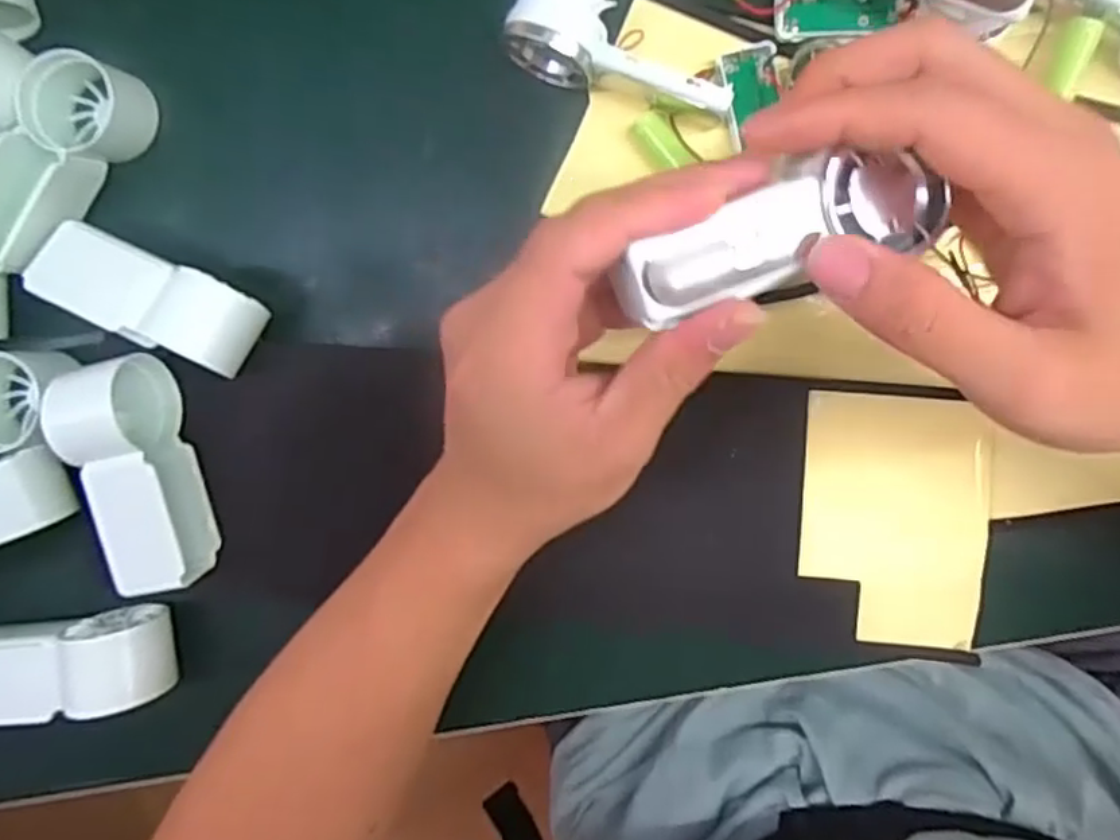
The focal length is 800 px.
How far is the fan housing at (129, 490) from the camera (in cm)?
32.7
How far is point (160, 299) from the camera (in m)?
0.315
